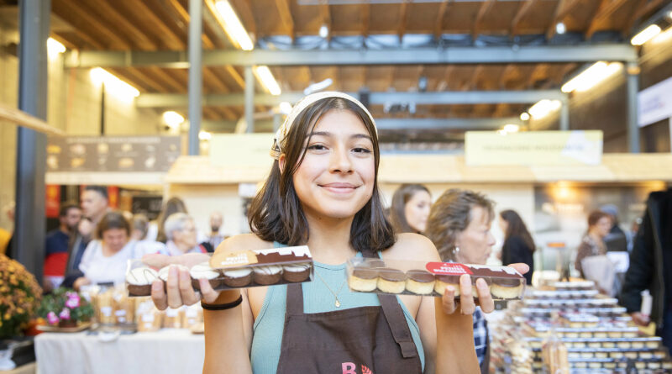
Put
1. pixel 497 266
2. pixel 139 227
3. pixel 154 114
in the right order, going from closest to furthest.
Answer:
pixel 497 266 < pixel 139 227 < pixel 154 114

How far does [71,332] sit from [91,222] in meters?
2.06

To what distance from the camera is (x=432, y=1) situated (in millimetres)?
8461

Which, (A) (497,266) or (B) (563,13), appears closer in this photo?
(A) (497,266)

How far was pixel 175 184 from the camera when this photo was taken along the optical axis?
609 cm

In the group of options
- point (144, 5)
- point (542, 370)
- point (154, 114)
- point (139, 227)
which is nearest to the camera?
point (542, 370)

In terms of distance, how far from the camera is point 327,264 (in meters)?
1.18

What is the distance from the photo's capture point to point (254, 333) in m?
1.08

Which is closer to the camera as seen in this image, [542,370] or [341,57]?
[542,370]

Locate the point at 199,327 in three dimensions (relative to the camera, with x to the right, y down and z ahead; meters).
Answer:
(-0.97, 0.99, 3.24)

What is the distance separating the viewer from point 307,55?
30.5ft

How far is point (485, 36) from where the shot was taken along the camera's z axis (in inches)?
374

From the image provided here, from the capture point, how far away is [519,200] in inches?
243

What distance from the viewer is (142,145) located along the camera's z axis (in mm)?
6238

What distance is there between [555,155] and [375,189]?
17.7 feet

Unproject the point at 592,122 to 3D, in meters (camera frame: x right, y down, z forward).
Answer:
(7.02, -1.77, 12.50)

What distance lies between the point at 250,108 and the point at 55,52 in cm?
405

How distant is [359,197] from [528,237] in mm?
3577

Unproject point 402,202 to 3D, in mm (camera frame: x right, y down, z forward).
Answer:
(547, 124, 3740)

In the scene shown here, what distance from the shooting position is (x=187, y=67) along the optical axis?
1037 cm

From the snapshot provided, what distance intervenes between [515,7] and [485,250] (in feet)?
25.6

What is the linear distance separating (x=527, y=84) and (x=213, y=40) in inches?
336

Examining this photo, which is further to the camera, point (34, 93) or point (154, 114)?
point (154, 114)
